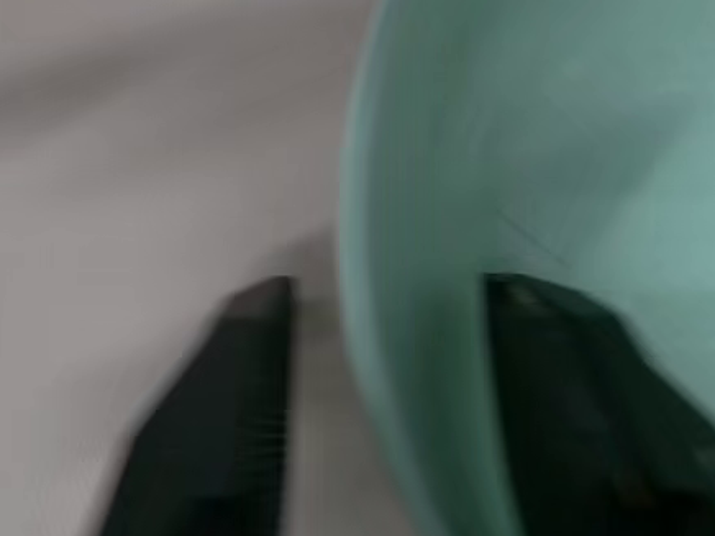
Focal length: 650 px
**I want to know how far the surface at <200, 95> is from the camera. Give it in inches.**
Maybe 4.2 inches.

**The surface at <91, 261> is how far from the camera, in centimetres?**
Roughly 10.1 centimetres.

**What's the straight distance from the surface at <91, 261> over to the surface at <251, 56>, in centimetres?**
Roughly 4.3 centimetres in a straight line.

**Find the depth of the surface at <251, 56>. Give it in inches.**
Roughly 4.2 inches.

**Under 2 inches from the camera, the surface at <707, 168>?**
No

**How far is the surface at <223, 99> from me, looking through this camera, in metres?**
Depth: 0.106 metres.

